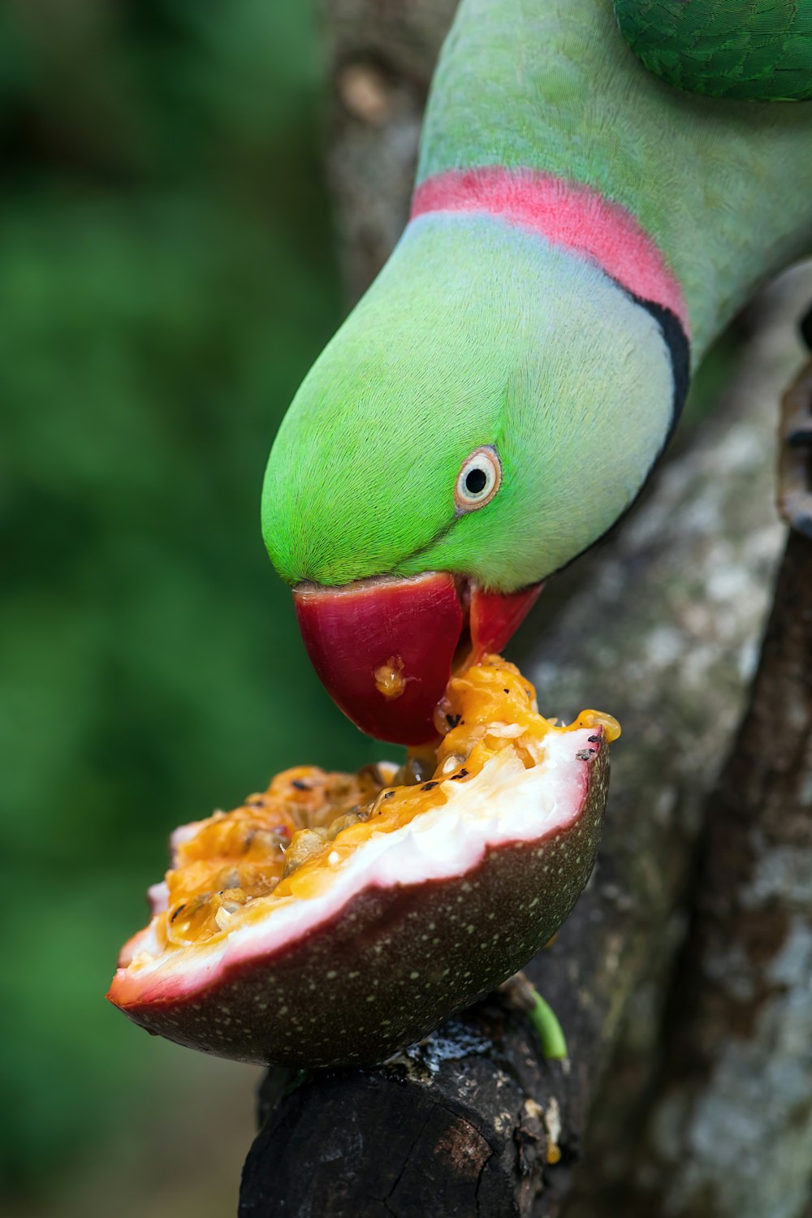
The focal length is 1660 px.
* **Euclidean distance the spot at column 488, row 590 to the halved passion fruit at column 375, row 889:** 6.3 cm
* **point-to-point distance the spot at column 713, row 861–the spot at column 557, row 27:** 14.8 cm
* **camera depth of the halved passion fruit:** 20.6 cm
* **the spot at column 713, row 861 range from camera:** 30.5 cm
